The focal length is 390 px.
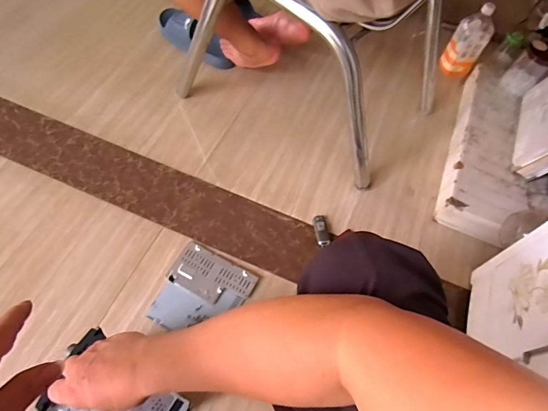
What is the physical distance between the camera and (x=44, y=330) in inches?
29.14

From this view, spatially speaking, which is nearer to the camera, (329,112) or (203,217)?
(203,217)

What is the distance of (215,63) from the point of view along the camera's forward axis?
118.6 cm

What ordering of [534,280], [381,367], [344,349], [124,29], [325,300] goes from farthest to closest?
[124,29] → [534,280] → [325,300] → [344,349] → [381,367]

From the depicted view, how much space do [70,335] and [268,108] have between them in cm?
73.8

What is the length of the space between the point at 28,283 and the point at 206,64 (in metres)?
0.758

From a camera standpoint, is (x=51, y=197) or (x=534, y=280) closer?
(x=534, y=280)

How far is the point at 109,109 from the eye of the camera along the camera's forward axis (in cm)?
109.1

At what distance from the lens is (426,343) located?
24.6cm

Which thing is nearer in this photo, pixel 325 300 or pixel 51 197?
pixel 325 300

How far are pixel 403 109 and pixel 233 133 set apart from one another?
0.525m

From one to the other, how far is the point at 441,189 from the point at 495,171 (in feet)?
0.433

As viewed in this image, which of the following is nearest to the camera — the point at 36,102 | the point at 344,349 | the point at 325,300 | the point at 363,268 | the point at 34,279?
the point at 344,349

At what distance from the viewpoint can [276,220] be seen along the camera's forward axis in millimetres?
930

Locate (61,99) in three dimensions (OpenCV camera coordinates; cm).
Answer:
(-59.0, -29.5, 108.9)

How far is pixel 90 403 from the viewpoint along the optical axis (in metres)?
0.402

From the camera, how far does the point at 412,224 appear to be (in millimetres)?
943

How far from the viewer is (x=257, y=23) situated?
1.177 m

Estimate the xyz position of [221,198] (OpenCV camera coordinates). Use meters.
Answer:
(-0.128, -0.017, 0.956)

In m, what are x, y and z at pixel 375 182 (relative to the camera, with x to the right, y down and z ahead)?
(0.263, -0.061, 1.021)

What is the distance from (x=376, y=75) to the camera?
1234 millimetres

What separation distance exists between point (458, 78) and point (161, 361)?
1256mm

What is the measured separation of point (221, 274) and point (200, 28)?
0.538 m
